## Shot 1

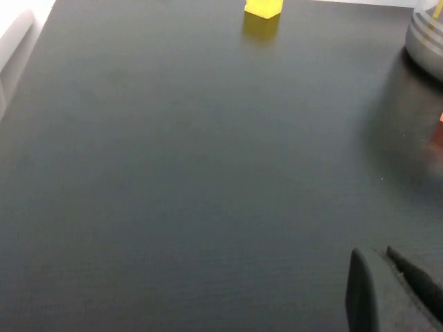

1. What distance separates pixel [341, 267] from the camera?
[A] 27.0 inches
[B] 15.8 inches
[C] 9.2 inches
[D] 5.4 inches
C
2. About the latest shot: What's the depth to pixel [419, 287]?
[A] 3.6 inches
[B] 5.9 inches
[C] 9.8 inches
A
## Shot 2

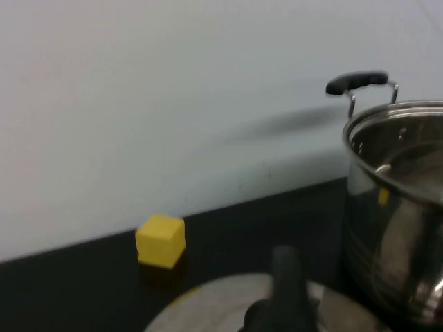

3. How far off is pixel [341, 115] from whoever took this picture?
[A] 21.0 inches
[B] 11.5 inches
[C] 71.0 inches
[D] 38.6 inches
A
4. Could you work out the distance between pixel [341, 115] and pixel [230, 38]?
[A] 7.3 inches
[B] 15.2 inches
A
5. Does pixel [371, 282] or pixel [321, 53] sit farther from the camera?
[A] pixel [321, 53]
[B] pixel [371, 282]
A
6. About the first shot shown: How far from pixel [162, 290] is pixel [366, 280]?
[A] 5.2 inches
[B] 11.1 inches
A
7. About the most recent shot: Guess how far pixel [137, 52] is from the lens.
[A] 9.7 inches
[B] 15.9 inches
B
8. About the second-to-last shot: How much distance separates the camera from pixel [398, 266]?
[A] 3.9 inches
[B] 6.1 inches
A
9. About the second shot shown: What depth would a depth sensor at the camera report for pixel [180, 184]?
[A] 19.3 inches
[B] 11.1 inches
A
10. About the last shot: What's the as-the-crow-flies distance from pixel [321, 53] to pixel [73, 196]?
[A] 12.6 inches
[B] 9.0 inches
A
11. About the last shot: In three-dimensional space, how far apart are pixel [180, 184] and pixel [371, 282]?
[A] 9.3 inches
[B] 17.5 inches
A
